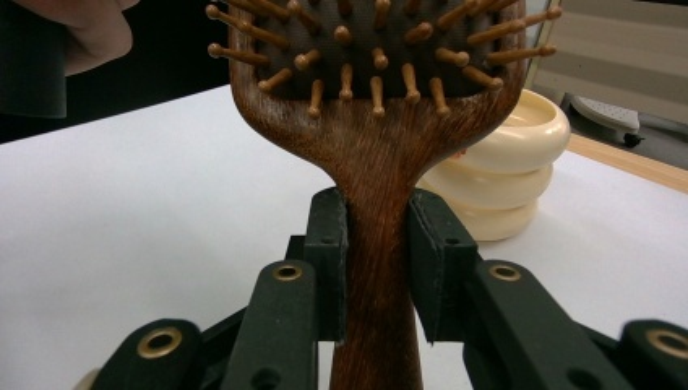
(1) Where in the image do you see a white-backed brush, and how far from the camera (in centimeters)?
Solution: The camera can't see the white-backed brush from here.
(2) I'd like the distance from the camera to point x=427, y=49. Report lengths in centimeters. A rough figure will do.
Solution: The camera is 8 cm from point x=427, y=49.
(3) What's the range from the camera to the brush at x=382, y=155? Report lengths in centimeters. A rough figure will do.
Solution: About 9 cm.
